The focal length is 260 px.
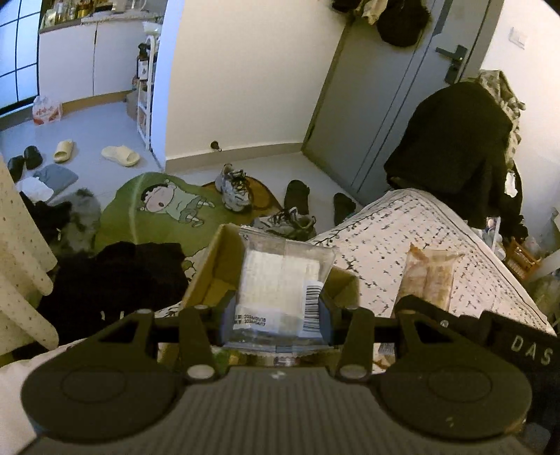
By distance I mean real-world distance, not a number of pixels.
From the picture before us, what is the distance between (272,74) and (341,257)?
3.665 ft

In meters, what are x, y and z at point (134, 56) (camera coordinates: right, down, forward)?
(-1.128, -1.398, 1.471)

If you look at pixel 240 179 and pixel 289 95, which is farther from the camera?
pixel 289 95

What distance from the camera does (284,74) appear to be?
3.839ft

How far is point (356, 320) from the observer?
90 millimetres

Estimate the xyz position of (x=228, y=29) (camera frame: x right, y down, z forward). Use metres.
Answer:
(-0.205, -0.854, 0.831)

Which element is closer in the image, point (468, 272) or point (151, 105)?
point (468, 272)

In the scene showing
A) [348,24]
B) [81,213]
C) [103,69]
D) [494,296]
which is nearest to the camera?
[494,296]

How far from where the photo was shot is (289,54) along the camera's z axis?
1092 mm

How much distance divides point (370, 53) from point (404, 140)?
748mm

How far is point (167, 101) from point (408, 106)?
3.649 ft

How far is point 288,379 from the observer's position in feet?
0.19

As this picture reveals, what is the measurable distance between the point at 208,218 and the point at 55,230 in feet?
2.10

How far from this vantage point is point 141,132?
1.28 metres

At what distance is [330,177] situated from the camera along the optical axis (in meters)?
1.54

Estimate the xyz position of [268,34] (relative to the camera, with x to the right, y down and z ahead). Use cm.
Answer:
(-4.1, -91.7, 94.7)

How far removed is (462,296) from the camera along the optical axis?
1.341ft

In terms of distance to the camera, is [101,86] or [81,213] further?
[101,86]

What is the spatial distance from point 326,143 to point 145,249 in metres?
1.21

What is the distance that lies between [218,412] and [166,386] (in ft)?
0.05

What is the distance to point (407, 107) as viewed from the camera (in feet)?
3.47

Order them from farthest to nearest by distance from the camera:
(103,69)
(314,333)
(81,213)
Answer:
(103,69) → (81,213) → (314,333)

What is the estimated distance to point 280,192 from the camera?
129.6cm
